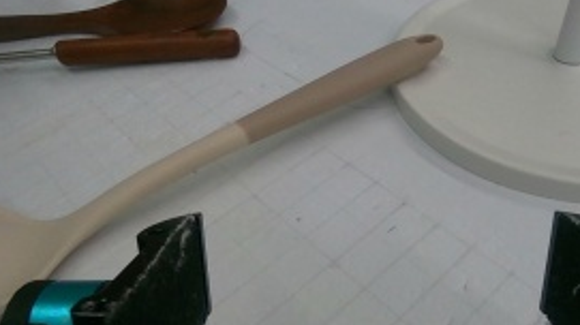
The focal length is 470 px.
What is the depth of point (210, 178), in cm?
24.7
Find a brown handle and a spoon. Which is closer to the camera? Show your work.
Brown handle: pixel (189, 45), depth ≈ 31.4 cm
Spoon: pixel (174, 7), depth ≈ 36.1 cm
Comparison: 31.4 < 36.1
Closer: brown handle
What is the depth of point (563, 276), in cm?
9.3
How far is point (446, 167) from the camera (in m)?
0.237
